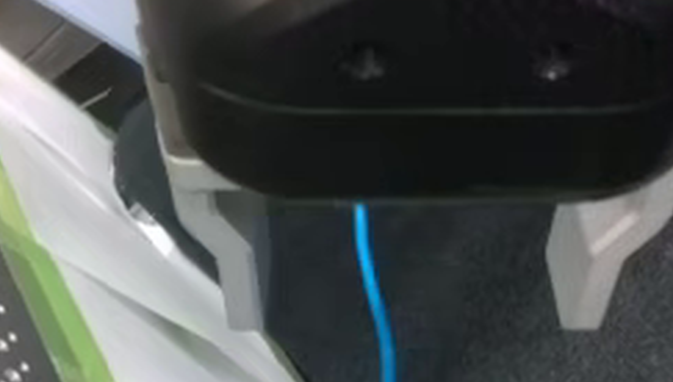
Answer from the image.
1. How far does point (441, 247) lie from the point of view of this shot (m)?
0.854
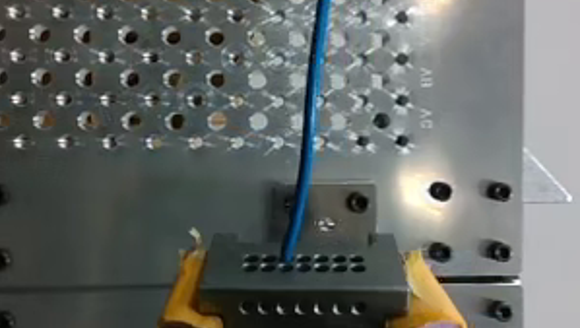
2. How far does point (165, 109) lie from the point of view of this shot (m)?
0.280
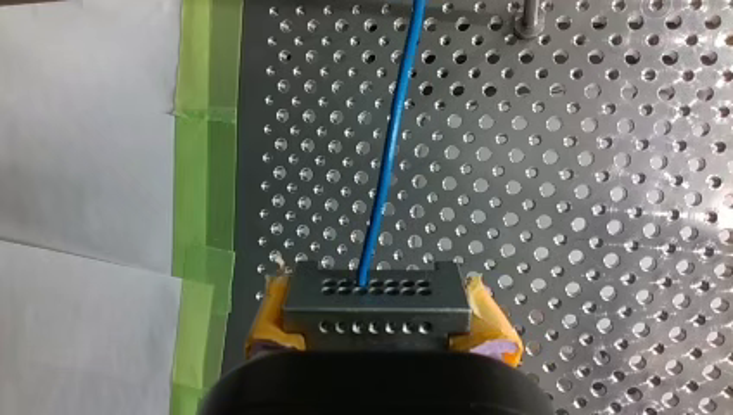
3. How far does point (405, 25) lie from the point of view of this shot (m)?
0.345
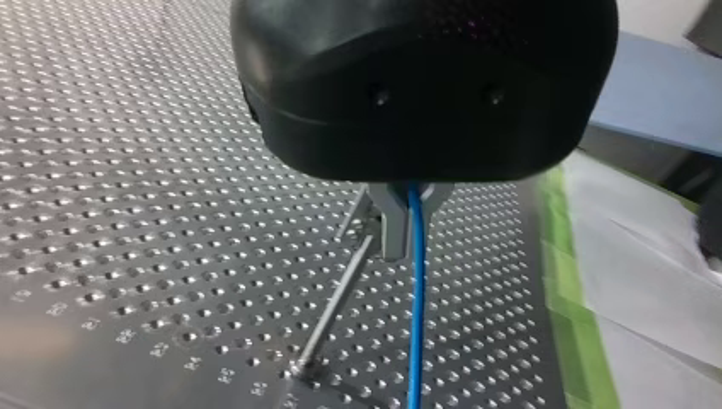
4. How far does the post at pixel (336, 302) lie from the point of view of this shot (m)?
0.281
